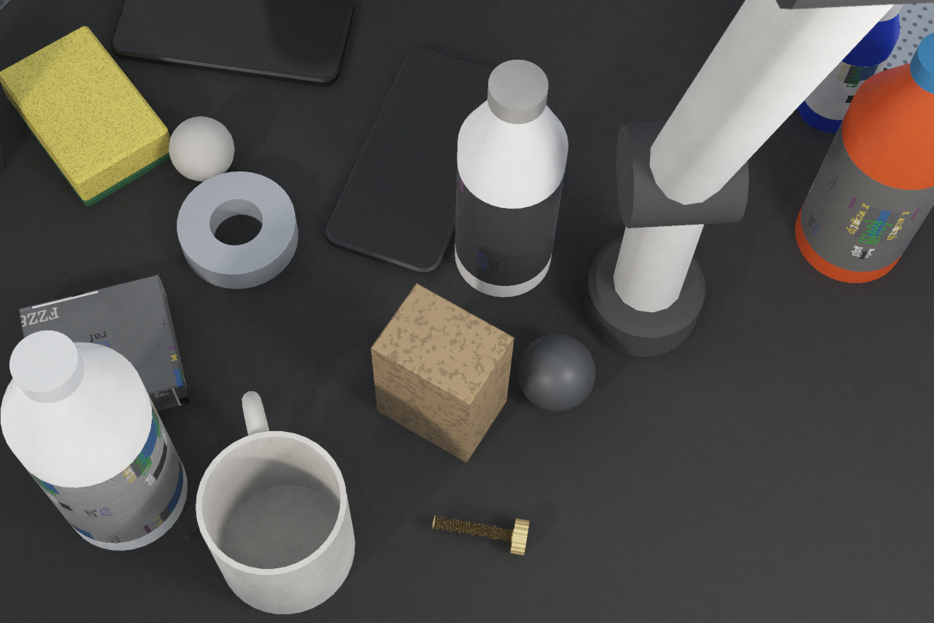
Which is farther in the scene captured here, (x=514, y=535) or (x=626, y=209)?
(x=514, y=535)

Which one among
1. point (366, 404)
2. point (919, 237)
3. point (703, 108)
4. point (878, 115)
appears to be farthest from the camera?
point (919, 237)

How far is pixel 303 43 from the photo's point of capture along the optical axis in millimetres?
909

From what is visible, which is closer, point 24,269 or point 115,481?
point 115,481

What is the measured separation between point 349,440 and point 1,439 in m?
0.199

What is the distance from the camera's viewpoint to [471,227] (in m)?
0.782

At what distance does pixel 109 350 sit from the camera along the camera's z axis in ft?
2.227

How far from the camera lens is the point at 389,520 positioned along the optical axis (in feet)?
2.556

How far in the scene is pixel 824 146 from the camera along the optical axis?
0.892 meters

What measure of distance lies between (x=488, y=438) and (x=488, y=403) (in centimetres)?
4.7

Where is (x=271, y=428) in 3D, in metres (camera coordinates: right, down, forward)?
(-0.112, 0.067, 0.802)

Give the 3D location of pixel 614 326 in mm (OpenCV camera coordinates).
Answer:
(85, 9, 799)

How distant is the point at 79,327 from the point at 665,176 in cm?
35.3

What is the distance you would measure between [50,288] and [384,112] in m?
0.233

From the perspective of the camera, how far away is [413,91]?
0.895 m

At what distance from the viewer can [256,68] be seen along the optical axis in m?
0.900

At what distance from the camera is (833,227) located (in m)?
0.810
